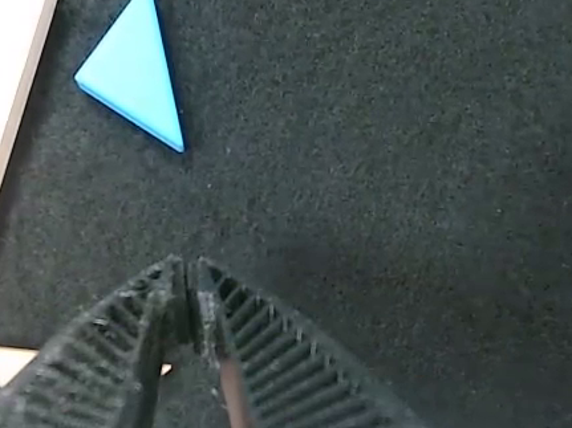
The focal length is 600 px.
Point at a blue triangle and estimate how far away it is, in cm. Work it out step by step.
Pixel: (125, 76)
Endpoints: (77, 84), (167, 66)
Size in pixels = √((167 - 77)² + (84 - 66)²) = 92 px
Physical size ≈ 2.4 cm
Depth = focal length × physical size / size in pixels = 600 × 2.4 / 92 = 15.7 cm
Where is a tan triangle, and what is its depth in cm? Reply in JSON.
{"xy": [4, 363], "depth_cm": 14.8}
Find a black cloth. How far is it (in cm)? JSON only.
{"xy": [420, 73], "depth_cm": 17.3}
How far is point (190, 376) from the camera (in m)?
0.156
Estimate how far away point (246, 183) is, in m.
0.165
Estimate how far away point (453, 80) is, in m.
0.173
